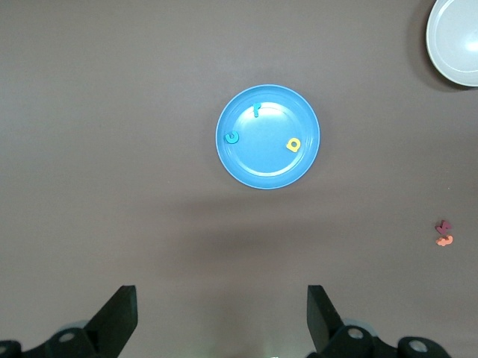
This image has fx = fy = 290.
1. How far are you from the blue plate at (261, 160)? Measure from the fingertips.
428 millimeters
